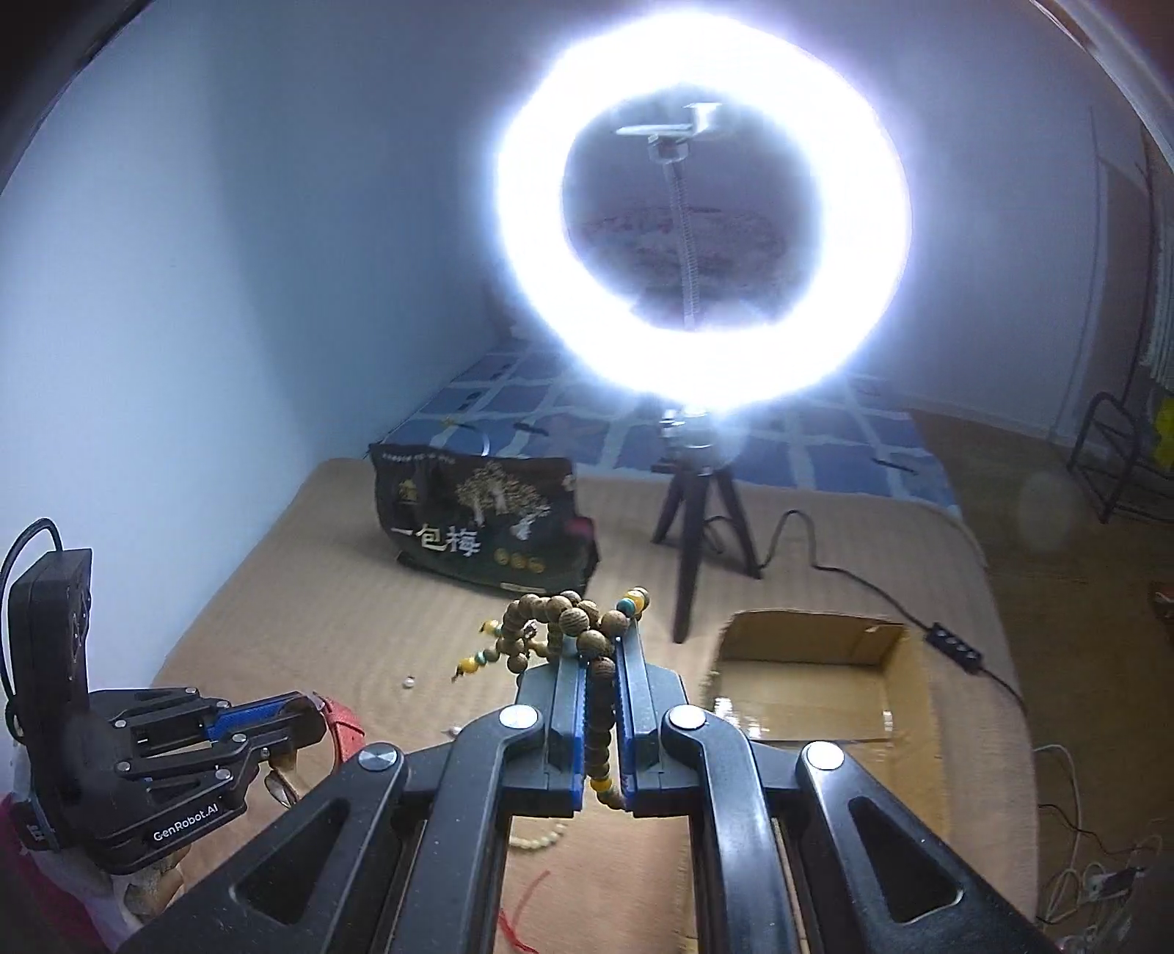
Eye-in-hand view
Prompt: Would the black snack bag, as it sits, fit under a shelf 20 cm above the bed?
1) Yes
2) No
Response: 1)

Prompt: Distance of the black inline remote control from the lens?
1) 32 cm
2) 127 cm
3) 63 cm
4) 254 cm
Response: 1)

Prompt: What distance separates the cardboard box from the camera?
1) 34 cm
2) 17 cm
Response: 1)

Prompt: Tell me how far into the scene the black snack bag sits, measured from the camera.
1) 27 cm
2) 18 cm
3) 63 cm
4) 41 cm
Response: 4)

